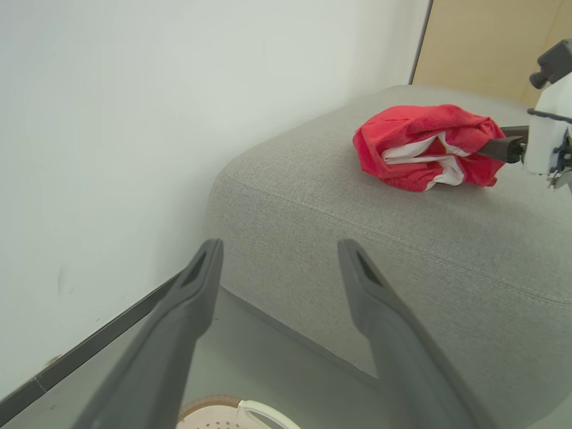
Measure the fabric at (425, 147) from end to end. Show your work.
Physical size ≈ 13.4 cm
Edge pixels: (356, 149), (481, 147)
Apparent size = sqrt((481 - 356)^2 + (149 - 147)^2) = 125 px
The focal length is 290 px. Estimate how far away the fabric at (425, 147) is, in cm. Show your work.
Distance from the camera = focal length * physical size / apparent size = 290 * 13.4 / 125 = 31.1 cm
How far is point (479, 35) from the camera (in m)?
1.39
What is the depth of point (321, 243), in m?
0.37
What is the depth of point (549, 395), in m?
0.29
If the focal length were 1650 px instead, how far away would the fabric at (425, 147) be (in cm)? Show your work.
Distance from the camera = focal length * physical size / apparent size = 1650 * 13.4 / 125 = 176.9 cm
